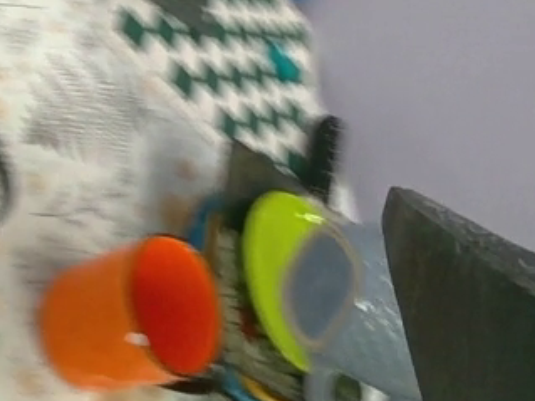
Prompt: Seen from the camera, does the lime-green plate at (285, 217) appear closer or farther than the orange mug at (128, 321)?
Response: farther

Prompt: Direction in the image for moving the lime-green plate at (285, 217) to the orange mug at (128, 321)? Answer up or down.
Response: down

Prompt: From the viewpoint of the camera, is the grey cup at (339, 297) to the right or left of the orange mug at (128, 321)?
Response: right

Prompt: Taking the orange mug at (128, 321) as the fixed target, in which direction, right or left, must the lime-green plate at (285, 217) travel within the frame?
Response: left

Prompt: Is the orange mug at (128, 321) too wide to fit between gripper fingers that open to 0.045 m? (yes/no)
Response: yes

Prompt: So to get the lime-green plate at (285, 217) to the grey cup at (339, 297), are we moving it closer to the camera or farther from the camera?
Response: closer

